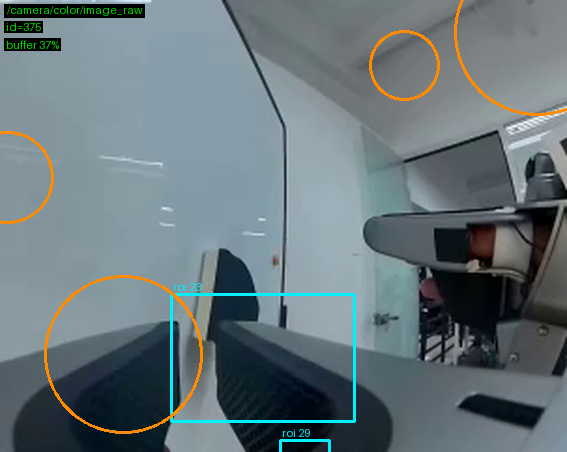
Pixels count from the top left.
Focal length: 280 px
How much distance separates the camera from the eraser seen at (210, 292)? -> 34.0 centimetres
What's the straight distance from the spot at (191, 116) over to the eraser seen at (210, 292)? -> 22.7 centimetres
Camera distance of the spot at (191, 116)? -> 33.0 centimetres
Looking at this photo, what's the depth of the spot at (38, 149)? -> 12.9 centimetres
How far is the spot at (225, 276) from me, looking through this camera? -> 35.5 centimetres
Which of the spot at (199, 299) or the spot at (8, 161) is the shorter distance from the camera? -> The spot at (8, 161)
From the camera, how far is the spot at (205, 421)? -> 36.4 centimetres
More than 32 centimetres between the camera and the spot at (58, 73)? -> No
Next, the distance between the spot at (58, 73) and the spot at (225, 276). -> 29.0 centimetres
